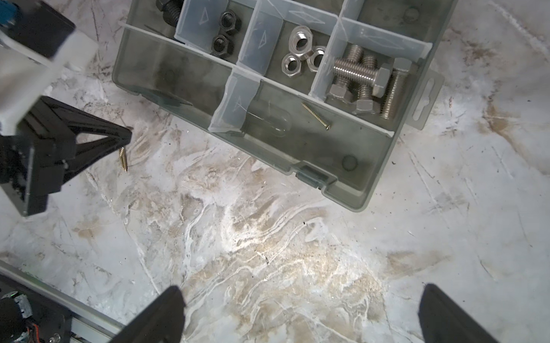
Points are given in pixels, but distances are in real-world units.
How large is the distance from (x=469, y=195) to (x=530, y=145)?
0.06m

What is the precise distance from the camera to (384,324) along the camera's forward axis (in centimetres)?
25.4

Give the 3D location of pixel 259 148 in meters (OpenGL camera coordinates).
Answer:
(-0.015, 0.023, -0.268)

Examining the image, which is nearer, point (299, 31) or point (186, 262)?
point (299, 31)

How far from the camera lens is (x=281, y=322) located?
0.978 ft

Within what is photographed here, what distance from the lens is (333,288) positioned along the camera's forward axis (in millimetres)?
271

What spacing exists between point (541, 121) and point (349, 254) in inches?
7.89

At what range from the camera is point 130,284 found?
0.38m

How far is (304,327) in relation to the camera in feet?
0.94

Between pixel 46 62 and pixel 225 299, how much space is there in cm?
27.2

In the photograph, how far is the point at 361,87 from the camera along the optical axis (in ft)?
0.73

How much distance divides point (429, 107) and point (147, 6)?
1.009 feet

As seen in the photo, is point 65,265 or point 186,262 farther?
point 65,265

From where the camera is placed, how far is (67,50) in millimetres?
205

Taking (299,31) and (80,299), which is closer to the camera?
(299,31)

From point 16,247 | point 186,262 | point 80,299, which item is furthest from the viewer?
point 16,247

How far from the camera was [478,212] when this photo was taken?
212 millimetres

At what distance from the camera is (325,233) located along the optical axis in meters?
0.27

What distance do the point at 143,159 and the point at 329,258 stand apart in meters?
0.26

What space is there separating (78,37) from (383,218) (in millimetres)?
293

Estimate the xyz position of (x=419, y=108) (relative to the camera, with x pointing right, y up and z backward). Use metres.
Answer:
(0.113, 0.046, -0.186)

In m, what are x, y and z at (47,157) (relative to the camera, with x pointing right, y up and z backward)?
(-0.169, 0.011, -0.213)

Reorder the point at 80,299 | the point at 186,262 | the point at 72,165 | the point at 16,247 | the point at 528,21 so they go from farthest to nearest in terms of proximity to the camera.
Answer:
the point at 16,247 > the point at 80,299 > the point at 186,262 > the point at 72,165 > the point at 528,21
